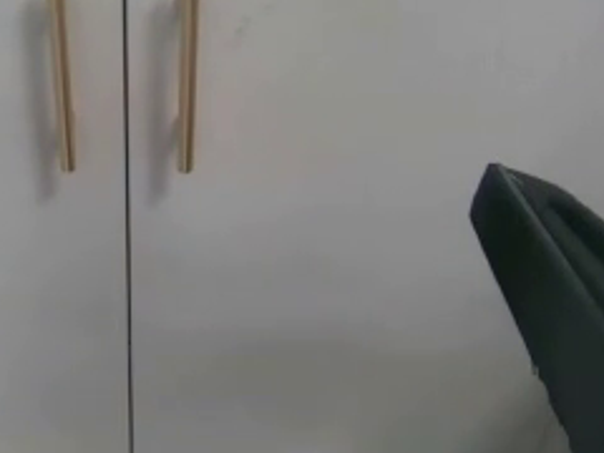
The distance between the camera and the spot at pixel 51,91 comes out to 53.6 centimeters.
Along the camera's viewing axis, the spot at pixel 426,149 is 62.1 centimeters out.
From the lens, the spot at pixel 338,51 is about 55.7 centimeters away.
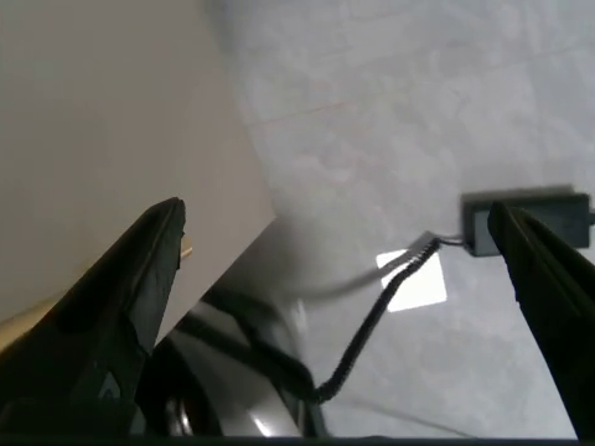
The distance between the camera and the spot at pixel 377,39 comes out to 70.5 centimeters.
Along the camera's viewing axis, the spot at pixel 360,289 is 80.4 centimeters out.
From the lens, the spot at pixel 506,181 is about 72.6 centimeters away.
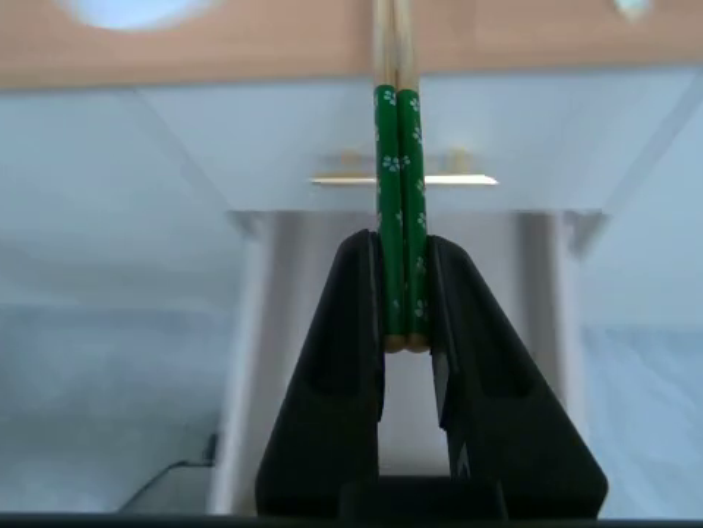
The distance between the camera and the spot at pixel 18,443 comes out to 108.7 centimeters.
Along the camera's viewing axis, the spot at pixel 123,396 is 107.3 centimeters out.
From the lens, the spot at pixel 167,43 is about 33.9 centimeters away.
